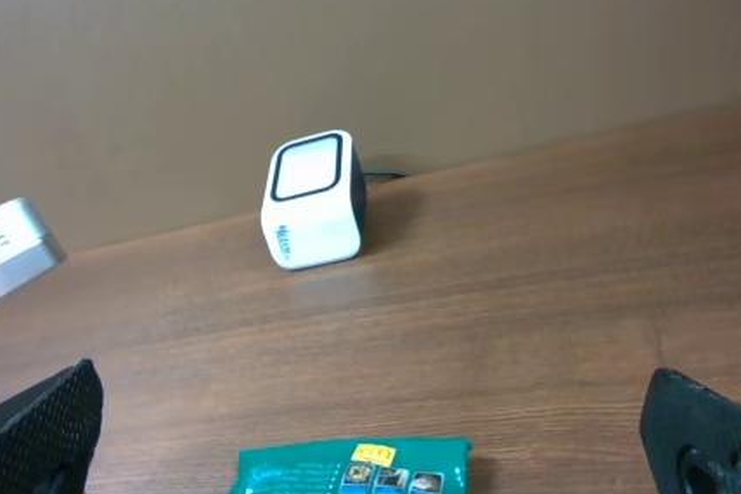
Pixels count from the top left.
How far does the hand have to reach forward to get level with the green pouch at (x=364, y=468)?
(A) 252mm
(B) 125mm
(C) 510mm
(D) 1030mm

(B) 125mm

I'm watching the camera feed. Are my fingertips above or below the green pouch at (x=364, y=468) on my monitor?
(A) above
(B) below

(A) above

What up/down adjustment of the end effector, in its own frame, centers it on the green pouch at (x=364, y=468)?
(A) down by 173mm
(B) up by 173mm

(A) down by 173mm

